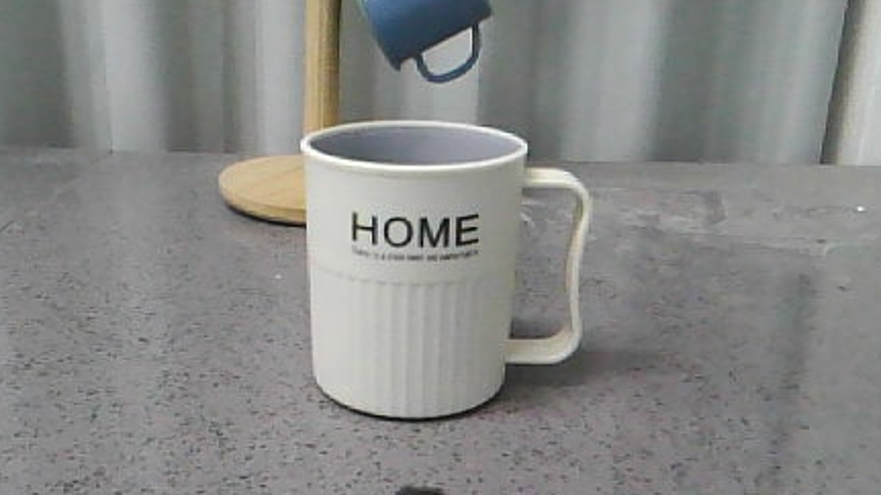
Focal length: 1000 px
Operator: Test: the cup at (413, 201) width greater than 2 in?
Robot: yes
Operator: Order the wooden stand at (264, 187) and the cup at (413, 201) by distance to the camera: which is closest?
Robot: cup
